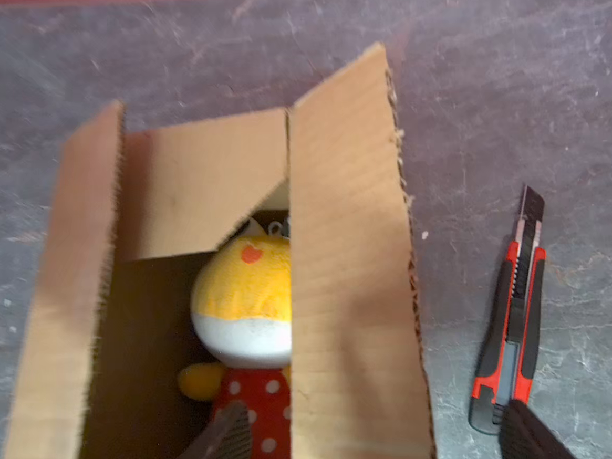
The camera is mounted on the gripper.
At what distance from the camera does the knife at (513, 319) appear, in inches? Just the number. 9.9
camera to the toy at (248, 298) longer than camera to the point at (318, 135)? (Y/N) Y
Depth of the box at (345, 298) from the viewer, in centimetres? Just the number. 13.2
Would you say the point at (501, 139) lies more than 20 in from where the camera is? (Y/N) N
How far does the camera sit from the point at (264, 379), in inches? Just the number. 9.6
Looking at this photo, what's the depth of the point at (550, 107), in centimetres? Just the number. 29.8
